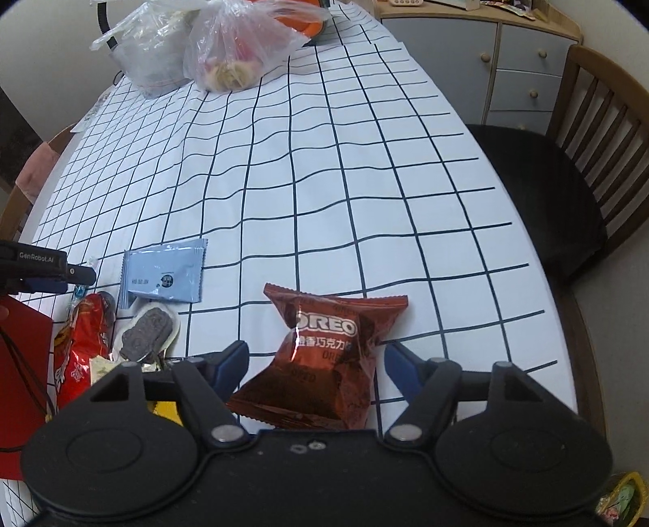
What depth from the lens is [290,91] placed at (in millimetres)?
345

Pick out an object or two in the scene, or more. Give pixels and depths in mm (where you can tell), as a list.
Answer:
- red packet (79, 345): 181 mm
- brown cookie pack (321, 357): 135 mm
- clear wrapper (146, 337)
- pale blue sachet (164, 274): 233 mm

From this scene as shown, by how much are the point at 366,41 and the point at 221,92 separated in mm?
255

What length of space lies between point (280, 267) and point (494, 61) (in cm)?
72.3

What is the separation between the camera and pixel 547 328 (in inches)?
6.57

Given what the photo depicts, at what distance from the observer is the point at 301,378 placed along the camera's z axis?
0.434 ft

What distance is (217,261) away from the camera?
0.797 feet

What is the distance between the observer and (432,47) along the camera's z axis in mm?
482

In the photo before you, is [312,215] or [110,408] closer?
[110,408]

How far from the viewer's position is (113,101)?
1.672ft

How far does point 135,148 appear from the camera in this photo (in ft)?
1.24

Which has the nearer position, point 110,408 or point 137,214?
point 110,408

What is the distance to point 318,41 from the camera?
1.380 feet

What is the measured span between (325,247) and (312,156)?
0.10 meters

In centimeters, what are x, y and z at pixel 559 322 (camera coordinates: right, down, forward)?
(17.5, 3.5, 16.6)

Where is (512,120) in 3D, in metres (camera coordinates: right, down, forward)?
(0.549, -0.439, 0.645)

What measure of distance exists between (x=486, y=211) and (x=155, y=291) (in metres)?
0.28
